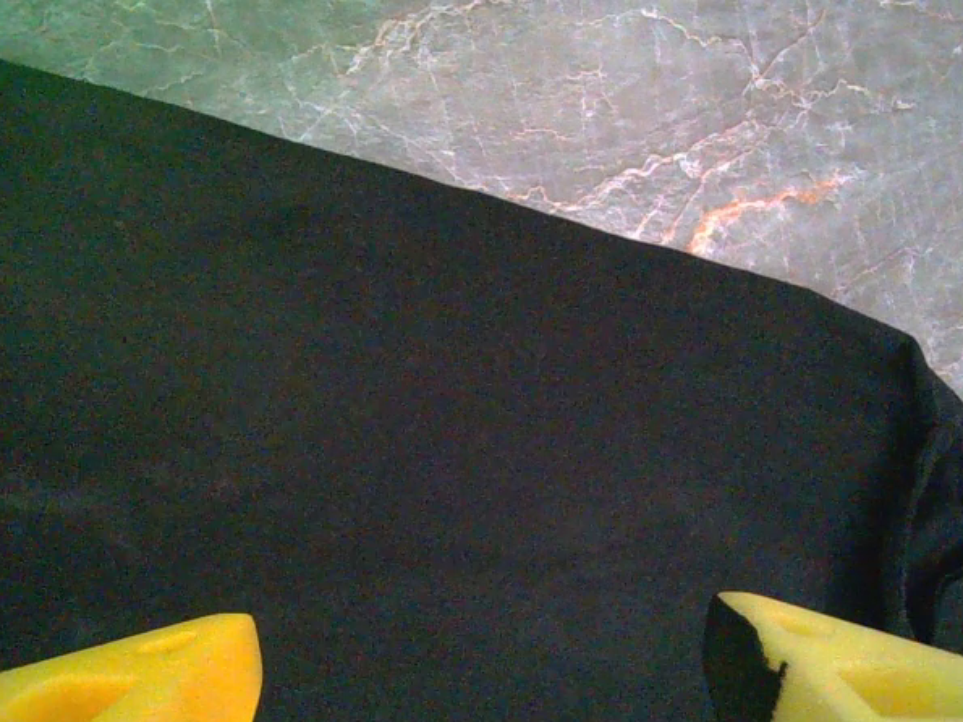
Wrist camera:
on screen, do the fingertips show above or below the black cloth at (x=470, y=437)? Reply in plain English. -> In the image, the fingertips are below the black cloth at (x=470, y=437).
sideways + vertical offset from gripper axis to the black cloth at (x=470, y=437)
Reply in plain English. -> The alignment correction needed for the black cloth at (x=470, y=437) in gripper coordinates is 3 mm left and 38 mm down.
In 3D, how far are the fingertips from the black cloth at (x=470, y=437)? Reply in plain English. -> The gap from the gripper tips to the black cloth at (x=470, y=437) is around 127 mm.
